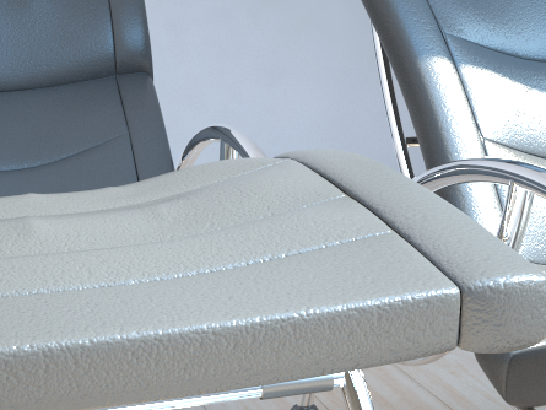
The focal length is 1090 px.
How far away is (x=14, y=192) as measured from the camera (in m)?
2.02

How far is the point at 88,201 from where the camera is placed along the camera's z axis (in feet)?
3.46

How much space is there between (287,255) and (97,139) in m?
1.41

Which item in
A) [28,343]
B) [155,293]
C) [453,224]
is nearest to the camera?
[28,343]

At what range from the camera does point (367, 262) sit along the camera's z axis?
2.42ft

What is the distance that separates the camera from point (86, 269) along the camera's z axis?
767 mm

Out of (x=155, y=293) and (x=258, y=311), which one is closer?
(x=258, y=311)

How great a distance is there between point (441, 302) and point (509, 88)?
1.13 metres

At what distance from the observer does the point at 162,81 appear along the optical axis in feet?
13.9

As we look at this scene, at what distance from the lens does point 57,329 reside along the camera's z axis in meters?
0.63

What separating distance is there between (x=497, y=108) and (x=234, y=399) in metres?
0.71

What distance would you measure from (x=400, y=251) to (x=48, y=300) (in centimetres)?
24

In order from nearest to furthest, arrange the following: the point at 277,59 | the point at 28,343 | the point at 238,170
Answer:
1. the point at 28,343
2. the point at 238,170
3. the point at 277,59

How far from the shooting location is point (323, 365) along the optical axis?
0.66m

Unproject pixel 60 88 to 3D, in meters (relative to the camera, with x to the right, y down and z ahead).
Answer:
(-0.44, -0.24, 2.29)

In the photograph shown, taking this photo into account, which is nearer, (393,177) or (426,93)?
(393,177)

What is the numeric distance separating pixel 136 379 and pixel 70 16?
71.2 inches

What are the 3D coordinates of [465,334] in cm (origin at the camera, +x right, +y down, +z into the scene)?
(12, 8, 69)

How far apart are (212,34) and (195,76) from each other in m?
0.17

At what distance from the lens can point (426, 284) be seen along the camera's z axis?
683 mm

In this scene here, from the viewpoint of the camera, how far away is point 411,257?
738 millimetres

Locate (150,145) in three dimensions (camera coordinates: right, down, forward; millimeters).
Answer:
(-236, -114, 2103)

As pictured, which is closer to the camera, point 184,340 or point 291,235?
point 184,340
